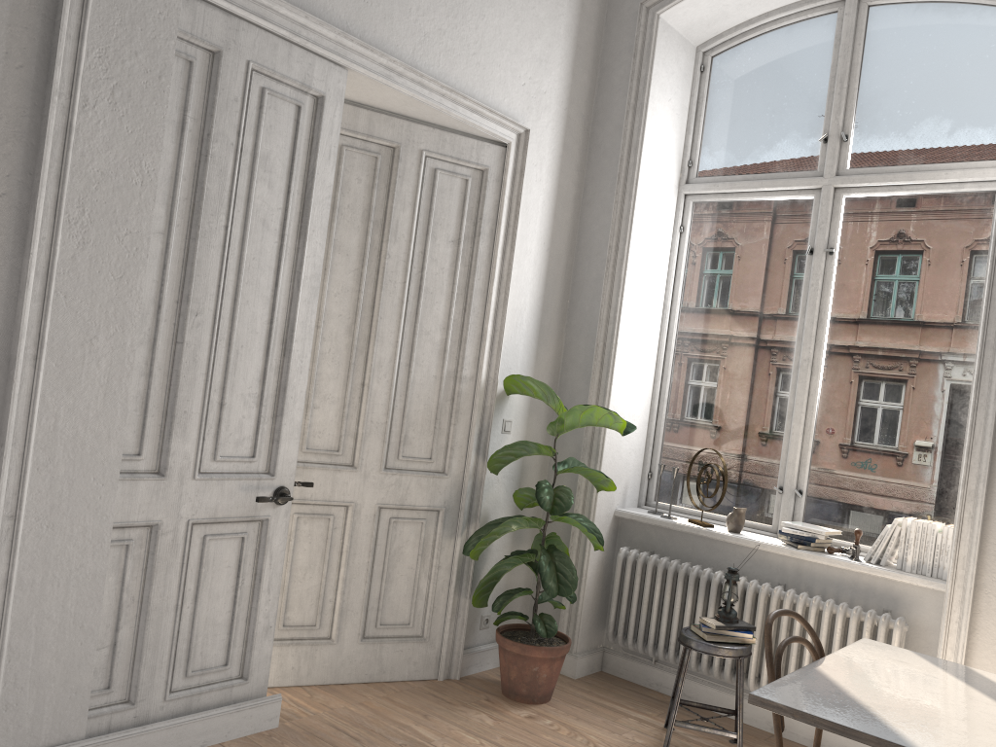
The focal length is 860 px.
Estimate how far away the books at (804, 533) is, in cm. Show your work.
Edge pixels: (779, 529), (832, 537)
True size ≈ 27.1 cm
Size in pixels = √((832 − 779)² + (537 − 529)²) = 54 px
Depth = focal length × true size ÷ size in pixels = 860 × 27.1 ÷ 54 = 431.6 cm
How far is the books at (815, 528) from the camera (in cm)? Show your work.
Edge pixels: (780, 523), (840, 536)
True size ≈ 31.2 cm
Size in pixels = √((840 − 780)² + (536 − 523)²) = 61 px
Depth = focal length × true size ÷ size in pixels = 860 × 31.2 ÷ 61 = 439.9 cm
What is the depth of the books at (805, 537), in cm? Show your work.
Edge pixels: (778, 534), (831, 543)
True size ≈ 27.5 cm
Size in pixels = √((831 − 778)² + (543 − 534)²) = 54 px
Depth = focal length × true size ÷ size in pixels = 860 × 27.5 ÷ 54 = 438.0 cm
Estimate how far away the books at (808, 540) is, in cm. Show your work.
Edge pixels: (778, 537), (831, 544)
True size ≈ 27.3 cm
Size in pixels = √((831 − 778)² + (544 − 537)²) = 53 px
Depth = focal length × true size ÷ size in pixels = 860 × 27.3 ÷ 53 = 443.0 cm
